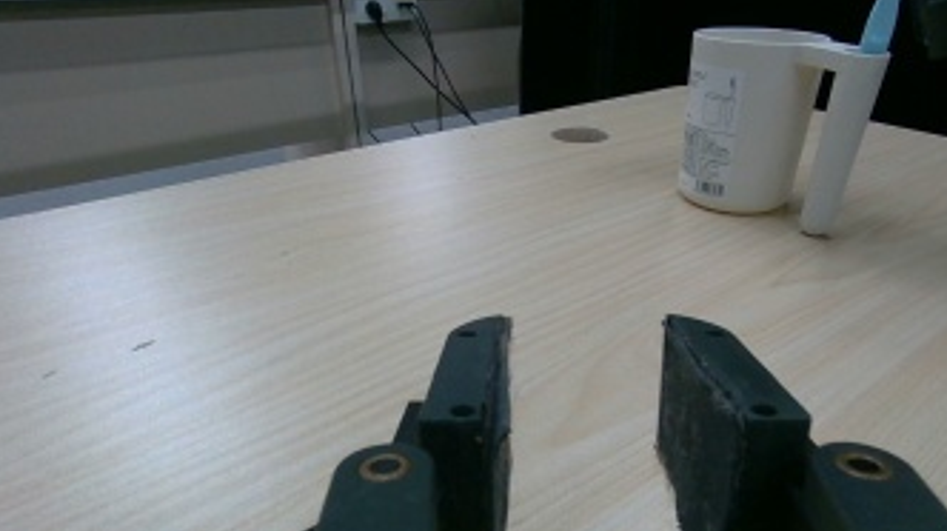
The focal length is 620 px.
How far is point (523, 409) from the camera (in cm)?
22.2
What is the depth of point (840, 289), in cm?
30.3
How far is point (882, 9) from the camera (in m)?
0.291
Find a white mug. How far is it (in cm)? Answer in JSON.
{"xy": [757, 64], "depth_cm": 32.8}
